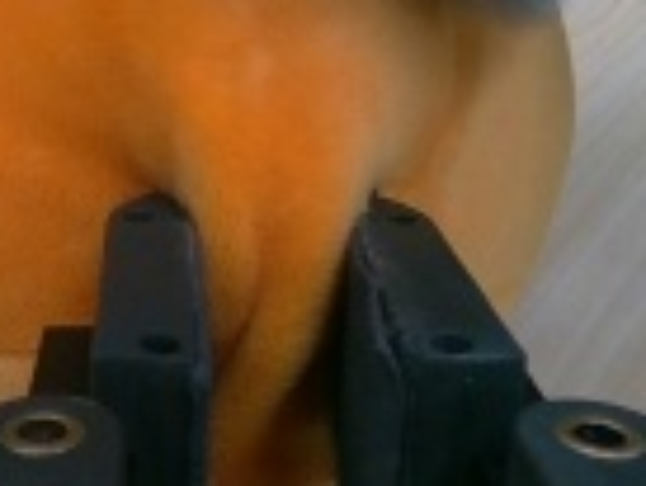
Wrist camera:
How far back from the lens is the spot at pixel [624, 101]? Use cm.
26.4
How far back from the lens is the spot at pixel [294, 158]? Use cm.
9.5
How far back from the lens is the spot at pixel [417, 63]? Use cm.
11.6
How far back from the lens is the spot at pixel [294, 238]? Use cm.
9.6
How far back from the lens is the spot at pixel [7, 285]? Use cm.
10.7
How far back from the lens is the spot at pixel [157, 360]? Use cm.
7.6
